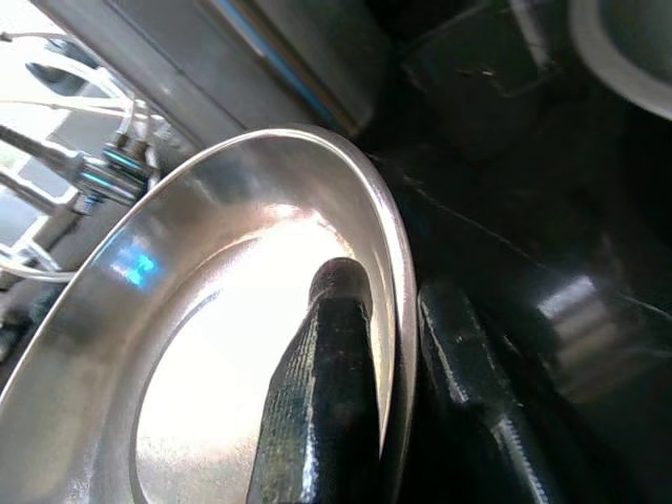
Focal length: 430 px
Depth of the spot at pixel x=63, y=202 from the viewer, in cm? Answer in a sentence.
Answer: Its depth is about 46.4 cm.
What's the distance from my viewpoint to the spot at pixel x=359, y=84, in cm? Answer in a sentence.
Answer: It's 22.4 cm away.
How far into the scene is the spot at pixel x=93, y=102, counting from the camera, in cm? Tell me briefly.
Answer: Estimated at 40.5 cm.
